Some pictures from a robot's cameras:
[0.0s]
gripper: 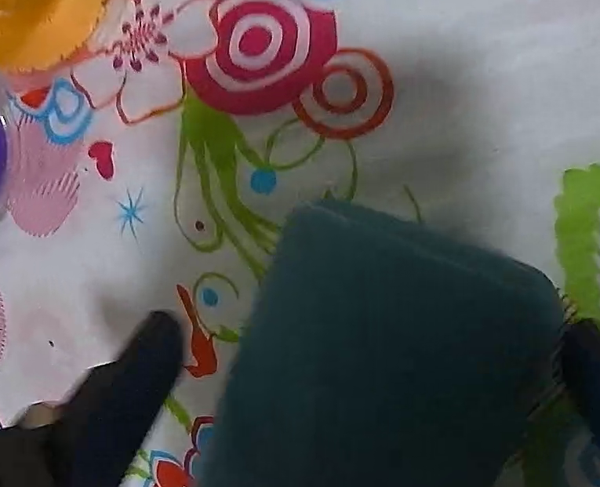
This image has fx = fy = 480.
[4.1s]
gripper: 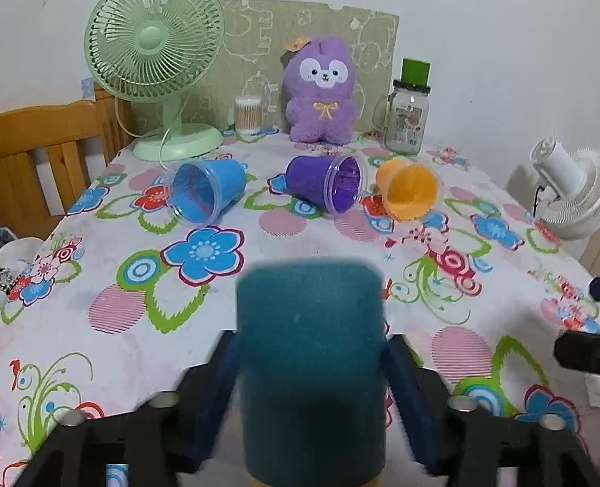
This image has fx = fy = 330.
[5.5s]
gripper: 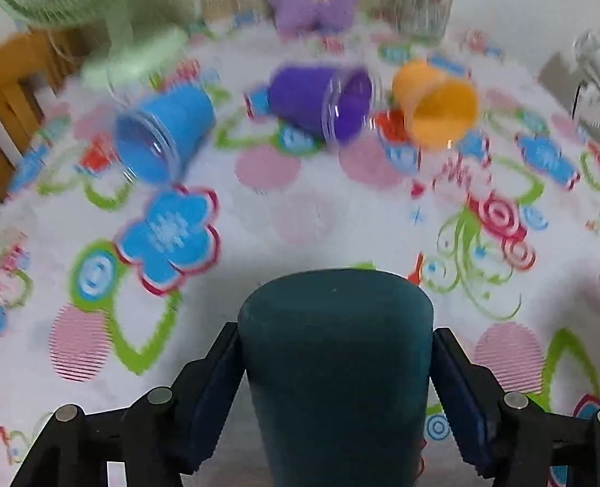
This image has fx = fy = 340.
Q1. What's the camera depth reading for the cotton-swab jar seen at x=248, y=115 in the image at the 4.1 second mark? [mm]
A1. Depth: 616 mm.

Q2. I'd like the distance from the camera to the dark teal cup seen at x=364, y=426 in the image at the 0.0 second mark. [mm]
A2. Around 94 mm.

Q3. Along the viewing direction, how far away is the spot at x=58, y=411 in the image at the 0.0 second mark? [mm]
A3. Approximately 83 mm.

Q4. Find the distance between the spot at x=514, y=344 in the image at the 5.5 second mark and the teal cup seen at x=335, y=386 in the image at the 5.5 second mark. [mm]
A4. Approximately 168 mm.

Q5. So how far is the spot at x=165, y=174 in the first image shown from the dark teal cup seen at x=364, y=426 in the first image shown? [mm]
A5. Looks like 110 mm.

